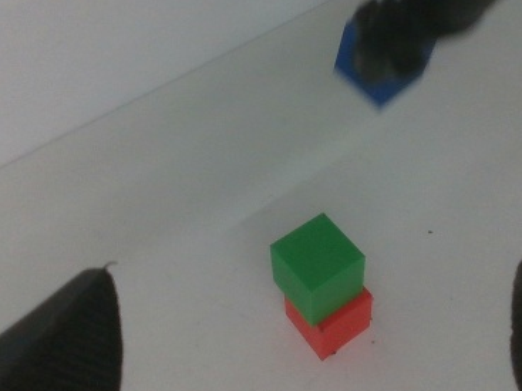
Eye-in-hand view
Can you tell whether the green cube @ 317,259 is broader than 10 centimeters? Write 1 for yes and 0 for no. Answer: 0
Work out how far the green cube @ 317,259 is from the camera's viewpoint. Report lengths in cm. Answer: 45.2 centimeters.
